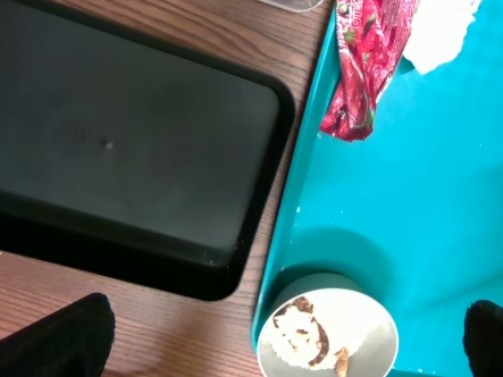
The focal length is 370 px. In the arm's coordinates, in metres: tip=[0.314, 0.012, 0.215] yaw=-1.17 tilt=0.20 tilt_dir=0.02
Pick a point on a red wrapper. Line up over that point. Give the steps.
Red wrapper: at (376, 0)
Where the gripper would land: (269, 154)
Offset right in the image ≈ 0.073 m
Offset up in the image ≈ 0.114 m
Image right, in the arm's axes = (cos(yaw), sin(yaw)) = (cos(-1.17), sin(-1.17)) = (0.390, -0.921)
Image up, in the arm's axes = (-sin(yaw), cos(yaw)) = (0.921, 0.390)
Move = offset right × image right + offset up × image up = 0.073 × (0.390, -0.921) + 0.114 × (0.921, 0.390) = (0.133, -0.023) m
Target = tip + move = (0.314, 0.012) + (0.133, -0.023) = (0.447, -0.011) m
Distance to move = √(0.133² + (-0.023)²) = 0.135 m
Lined up before moving (within 0.02 m)? 0.135 ≥ 0.02, so no
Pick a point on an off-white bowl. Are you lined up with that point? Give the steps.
Off-white bowl: at (328, 288)
Where the gripper would land: (269, 154)
Offset right in the image ≈ 0.048 m
Offset up in the image ≈ -0.107 m
Image right, in the arm's axes = (cos(yaw), sin(yaw)) = (cos(-1.17), sin(-1.17)) = (0.390, -0.921)
Image up, in the arm's axes = (-sin(yaw), cos(yaw)) = (0.921, 0.390)
Move = offset right × image right + offset up × image up = 0.048 × (0.390, -0.921) + (-0.107) × (0.921, 0.390) = (-0.080, -0.086) m
Target = tip + move = (0.314, 0.012) + (-0.080, -0.086) = (0.234, -0.074) m
Distance to move = √((-0.080)² + (-0.086)²) = 0.117 m
Lined up (within 0.02 m)? 0.117 ≥ 0.02, so no
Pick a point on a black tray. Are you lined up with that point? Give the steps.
Black tray: at (106, 135)
Where the gripper would land: (269, 154)
Offset right in the image ≈ -0.131 m
Offset up in the image ≈ 0.015 m
Image right, in the arm's axes = (cos(yaw), sin(yaw)) = (cos(-1.17), sin(-1.17)) = (0.390, -0.921)
Image up, in the arm's axes = (-sin(yaw), cos(yaw)) = (0.921, 0.390)
Move = offset right × image right + offset up × image up = -0.131 × (0.390, -0.921) + 0.015 × (0.921, 0.390) = (-0.037, 0.127) m
Target = tip + move = (0.314, 0.012) + (-0.037, 0.127) = (0.277, 0.139) m
Distance to move = √((-0.037)² + 0.127²) = 0.132 m
Lined up (within 0.02 m)? 0.132 ≥ 0.02, so no
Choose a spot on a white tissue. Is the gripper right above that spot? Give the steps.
White tissue: at (446, 10)
Where the gripper would land: (269, 154)
Offset right in the image ≈ 0.121 m
Offset up in the image ≈ 0.108 m
Image right, in the arm's axes = (cos(yaw), sin(yaw)) = (cos(-1.17), sin(-1.17)) = (0.390, -0.921)
Image up, in the arm's axes = (-sin(yaw), cos(yaw)) = (0.921, 0.390)
Move = offset right × image right + offset up × image up = 0.121 × (0.390, -0.921) + 0.108 × (0.921, 0.390) = (0.147, -0.069) m
Target = tip + move = (0.314, 0.012) + (0.147, -0.069) = (0.461, -0.057) m
Distance to move = √(0.147² + (-0.069)²) = 0.162 m
Lined up (within 0.02 m)? 0.162 ≥ 0.02, so no
